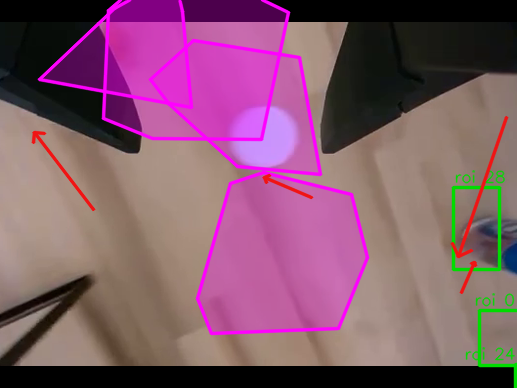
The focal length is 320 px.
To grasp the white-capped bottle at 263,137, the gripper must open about 2 in.
